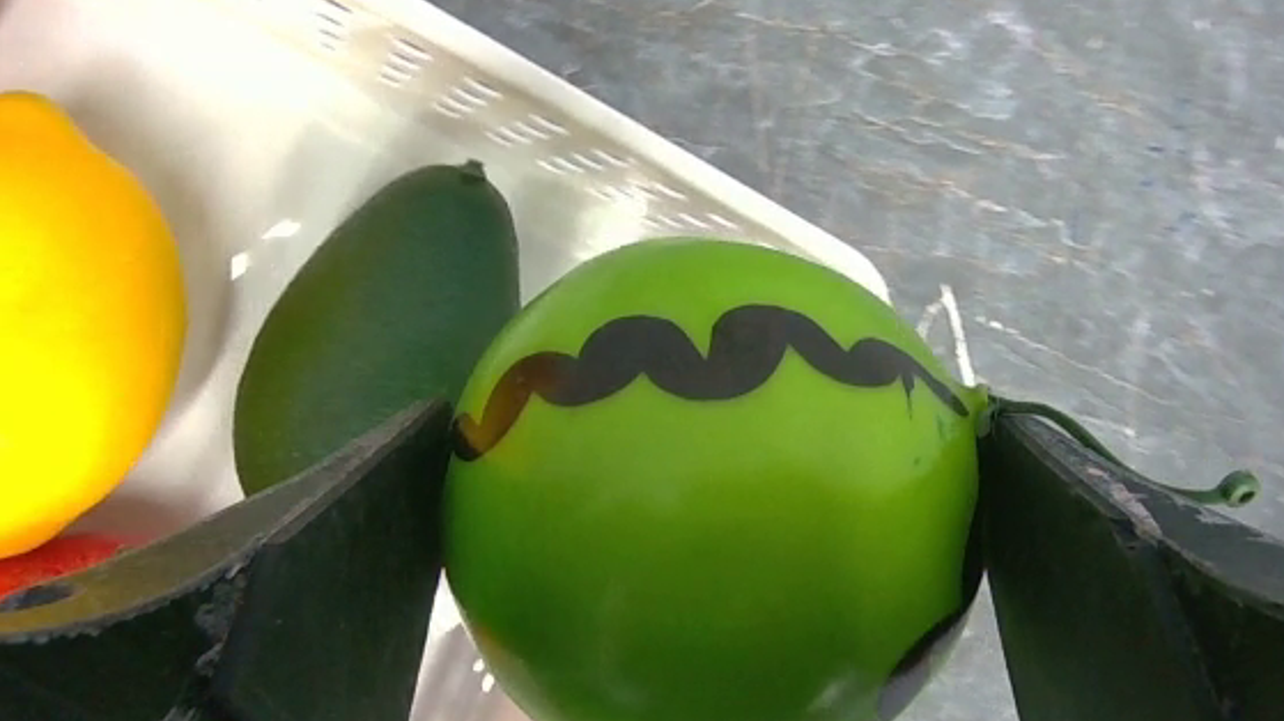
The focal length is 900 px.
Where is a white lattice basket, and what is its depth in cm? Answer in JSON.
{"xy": [230, 53], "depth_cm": 21.3}
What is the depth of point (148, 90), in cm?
20.7
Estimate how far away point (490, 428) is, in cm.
11.5
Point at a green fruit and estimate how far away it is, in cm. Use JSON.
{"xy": [715, 570], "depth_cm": 10.3}
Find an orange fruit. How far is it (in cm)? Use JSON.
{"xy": [81, 295], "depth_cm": 16.2}
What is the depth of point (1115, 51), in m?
0.33
